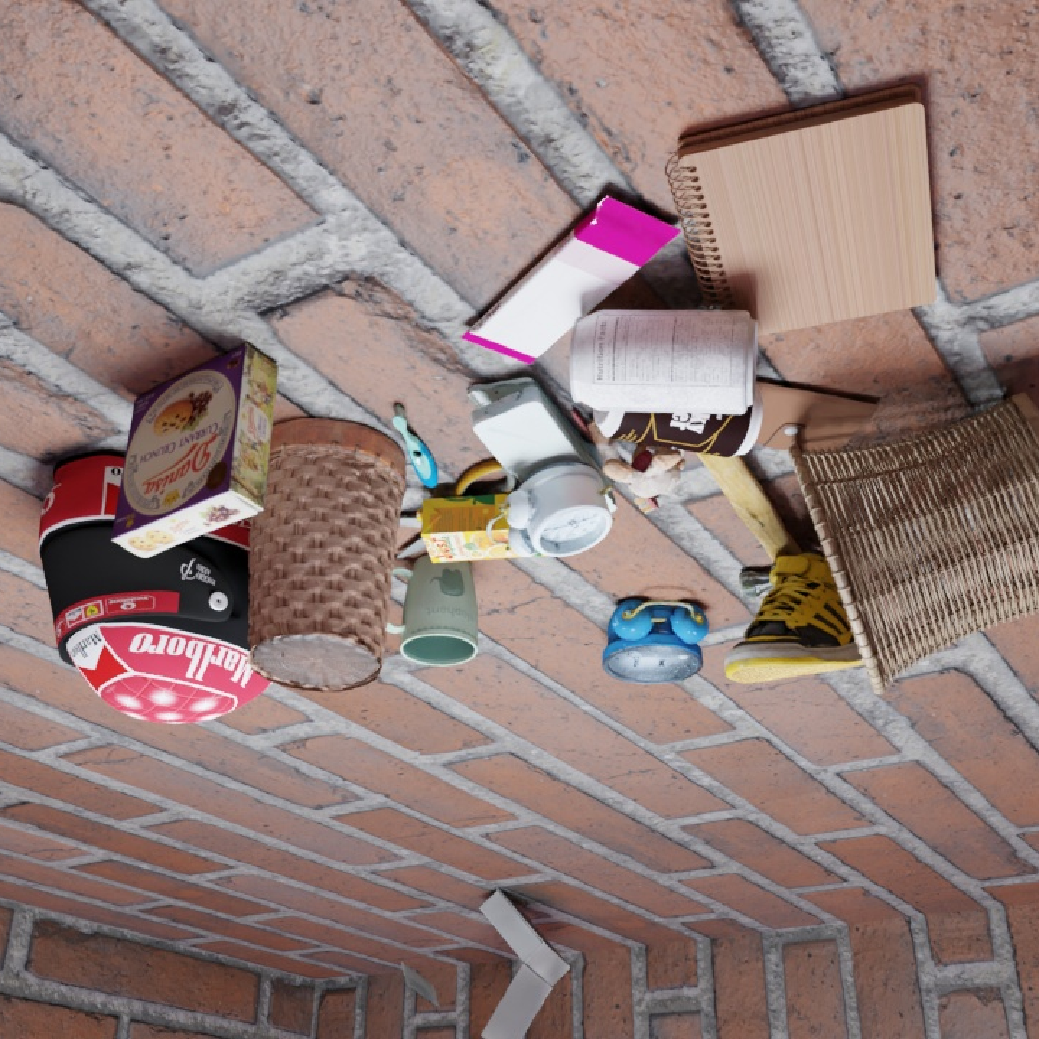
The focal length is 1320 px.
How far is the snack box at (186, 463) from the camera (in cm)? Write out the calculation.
Edge pixels: (268, 357), (115, 542)
Actual span ≈ 20.3 cm
Span in pixels = √((268 − 115)² + (542 − 357)²) = 240 px
Depth = focal length × actual span / span in pixels = 1320 × 20.3 / 240 = 111.7 cm
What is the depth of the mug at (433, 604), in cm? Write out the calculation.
Edge pixels: (427, 555), (427, 666)
Actual span ≈ 11.9 cm
Span in pixels = 666 − 555 = 111 px
Depth = focal length × actual span / span in pixels = 1320 × 11.9 / 111 = 141.5 cm
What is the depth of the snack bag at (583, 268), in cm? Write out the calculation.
Edge pixels: (497, 352), (644, 211)
Actual span ≈ 15.7 cm
Span in pixels = √((644 − 497)² + (352 − 211)²) = 204 px
Depth = focal length × actual span / span in pixels = 1320 × 15.7 / 204 = 101.6 cm
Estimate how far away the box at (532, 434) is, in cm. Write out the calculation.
Edge pixels: (469, 386), (598, 468)
Actual span ≈ 13.9 cm
Span in pixels = √((598 − 469)² + (468 − 386)²) = 153 px
Depth = focal length × actual span / span in pixels = 1320 × 13.9 / 153 = 119.9 cm
